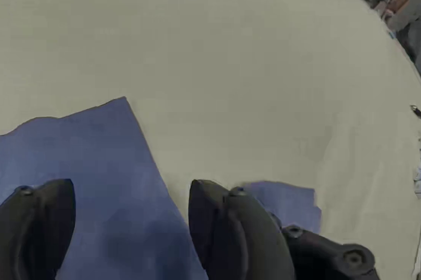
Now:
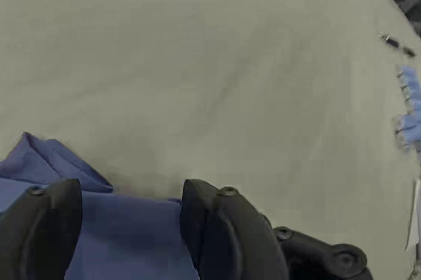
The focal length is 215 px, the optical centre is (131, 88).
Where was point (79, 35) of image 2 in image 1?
[208, 50]
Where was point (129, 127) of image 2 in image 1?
[268, 142]
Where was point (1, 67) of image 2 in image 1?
[121, 57]
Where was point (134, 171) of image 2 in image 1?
[274, 179]
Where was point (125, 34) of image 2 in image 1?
[251, 62]
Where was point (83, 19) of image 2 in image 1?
[207, 36]
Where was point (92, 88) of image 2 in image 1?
[232, 102]
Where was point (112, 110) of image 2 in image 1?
[253, 125]
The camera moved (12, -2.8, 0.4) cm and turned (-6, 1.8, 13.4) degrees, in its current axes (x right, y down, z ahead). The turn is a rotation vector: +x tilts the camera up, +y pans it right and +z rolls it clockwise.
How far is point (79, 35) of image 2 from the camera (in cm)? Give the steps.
Match in image 1: (208, 50)
Lens distortion: too large to triangulate
Depth by eye: about 22.0 cm
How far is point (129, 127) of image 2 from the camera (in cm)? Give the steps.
Match in image 1: (268, 142)
Lens distortion: too large to triangulate
Depth by eye: about 16.0 cm
